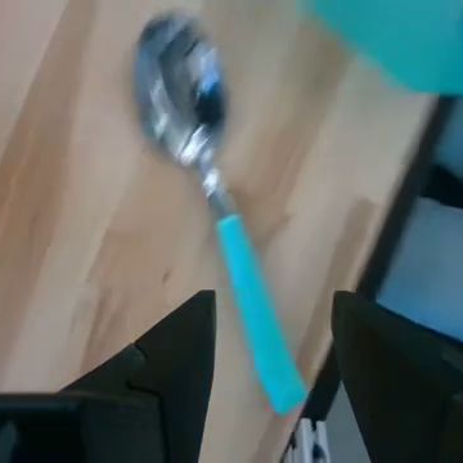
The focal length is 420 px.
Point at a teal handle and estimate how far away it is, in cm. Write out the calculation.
Location: (283, 386)
Endpoints: (241, 319), (274, 307)
Size in pixels = √((274 − 241)² + (319 − 307)²) = 35 px
Physical size ≈ 1.8 cm
Distance from the camera = focal length × physical size / size in pixels = 420 × 1.8 / 35 = 21.6 cm
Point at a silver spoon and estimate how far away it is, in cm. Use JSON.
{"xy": [178, 75], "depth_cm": 17.2}
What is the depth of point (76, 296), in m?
0.17
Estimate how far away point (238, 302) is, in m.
0.20
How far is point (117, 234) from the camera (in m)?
0.18
